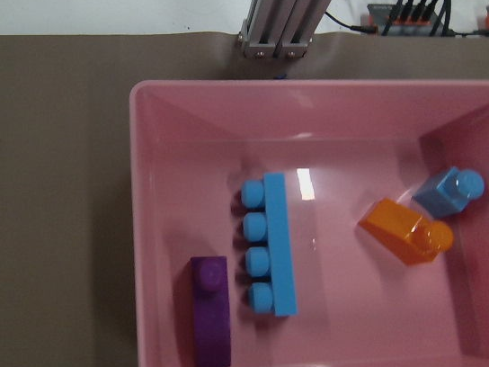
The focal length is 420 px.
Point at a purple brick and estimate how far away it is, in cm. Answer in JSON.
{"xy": [212, 335], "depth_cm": 34.3}
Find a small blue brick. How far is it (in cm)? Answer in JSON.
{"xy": [448, 192], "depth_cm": 37.7}
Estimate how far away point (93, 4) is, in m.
0.56
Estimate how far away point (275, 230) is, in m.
0.37
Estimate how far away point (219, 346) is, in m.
0.34
